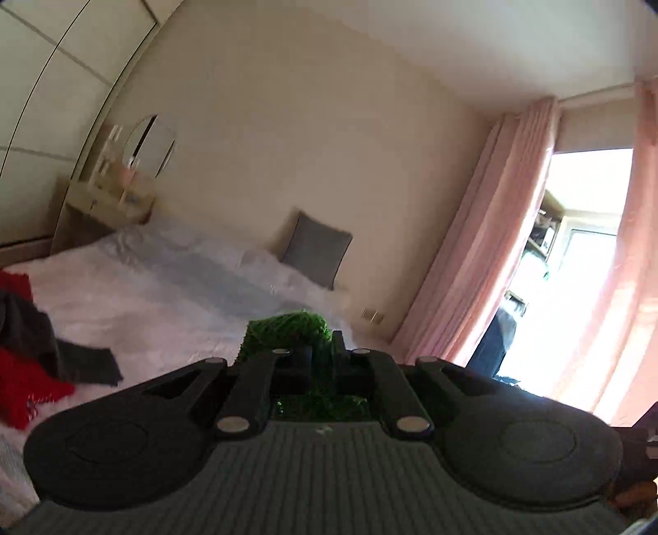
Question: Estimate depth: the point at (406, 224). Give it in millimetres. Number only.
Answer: 2266

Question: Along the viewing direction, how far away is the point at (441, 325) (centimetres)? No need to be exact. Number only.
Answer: 177

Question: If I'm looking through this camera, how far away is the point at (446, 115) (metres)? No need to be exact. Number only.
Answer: 2.20

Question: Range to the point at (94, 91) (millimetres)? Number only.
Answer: 1424

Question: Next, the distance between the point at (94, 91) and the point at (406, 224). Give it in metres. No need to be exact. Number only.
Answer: 2.53

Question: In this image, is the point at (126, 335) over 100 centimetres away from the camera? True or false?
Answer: false

